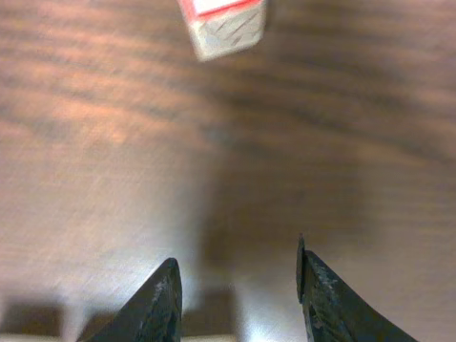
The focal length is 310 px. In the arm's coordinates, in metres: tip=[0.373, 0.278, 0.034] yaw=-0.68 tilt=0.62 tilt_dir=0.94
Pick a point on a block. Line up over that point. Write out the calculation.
Block: pixel (226, 22)
Where the gripper would land: (236, 268)
Error right in the picture: about -0.003 m
Error up in the picture: about 0.096 m
Picture right, in the arm's axes = (cos(yaw), sin(yaw)) = (cos(-0.68), sin(-0.68)) = (0.778, -0.629)
Picture up, in the arm's axes = (-sin(yaw), cos(yaw)) = (0.629, 0.778)
Move = error right * picture right + error up * picture up = -0.003 * (0.778, -0.629) + 0.096 * (0.629, 0.778) = (0.058, 0.077) m
New position = tip + move = (0.373, 0.278) + (0.058, 0.077) = (0.431, 0.355) m
Length of the move = sqrt(0.058^2 + 0.077^2) = 0.096 m
Lined up before moving (within 0.02 m)? 0.096 >= 0.02, so no
